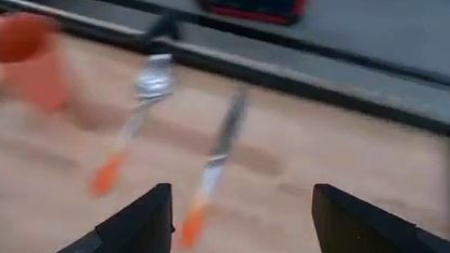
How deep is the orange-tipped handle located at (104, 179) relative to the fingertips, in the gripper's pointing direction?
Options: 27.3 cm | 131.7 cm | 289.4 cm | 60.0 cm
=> 27.3 cm
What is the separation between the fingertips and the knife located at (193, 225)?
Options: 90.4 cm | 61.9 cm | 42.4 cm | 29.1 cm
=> 29.1 cm
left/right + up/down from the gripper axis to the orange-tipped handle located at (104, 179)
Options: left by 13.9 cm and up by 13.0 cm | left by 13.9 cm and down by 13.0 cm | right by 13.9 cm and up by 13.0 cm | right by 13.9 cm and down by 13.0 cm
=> left by 13.9 cm and down by 13.0 cm
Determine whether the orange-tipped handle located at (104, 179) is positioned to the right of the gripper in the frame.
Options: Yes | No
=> No
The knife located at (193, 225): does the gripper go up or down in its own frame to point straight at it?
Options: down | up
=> down
